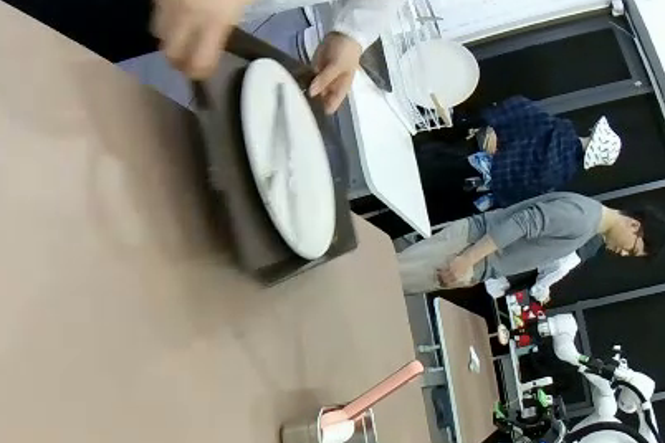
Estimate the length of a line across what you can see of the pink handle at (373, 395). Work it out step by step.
True span: about 10.8 cm
Edges: (346, 414), (420, 364)
Span in pixels = sqrt((420 - 346)^2 + (414 - 364)^2) = 89 px
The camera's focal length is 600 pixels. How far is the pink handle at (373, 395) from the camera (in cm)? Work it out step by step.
Depth = focal length * true span / span in pixels = 600 * 10.8 / 89 = 72.8 cm
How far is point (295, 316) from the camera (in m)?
0.778
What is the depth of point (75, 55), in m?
0.468
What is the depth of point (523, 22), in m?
4.722
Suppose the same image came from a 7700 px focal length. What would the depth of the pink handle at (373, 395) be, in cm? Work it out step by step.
Depth = focal length * true span / span in pixels = 7700 * 10.8 / 89 = 934.4 cm
